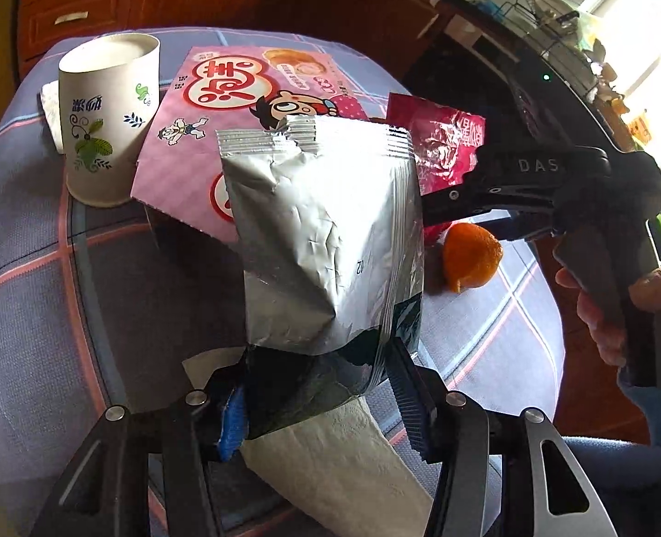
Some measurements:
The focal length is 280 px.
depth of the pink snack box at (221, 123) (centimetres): 11.2
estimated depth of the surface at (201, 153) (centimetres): 10.2
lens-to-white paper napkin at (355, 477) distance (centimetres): 11.0
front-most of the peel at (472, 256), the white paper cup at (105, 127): white paper cup
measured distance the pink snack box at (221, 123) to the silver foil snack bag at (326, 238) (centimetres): 8.6
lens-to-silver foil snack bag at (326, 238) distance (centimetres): 7.4
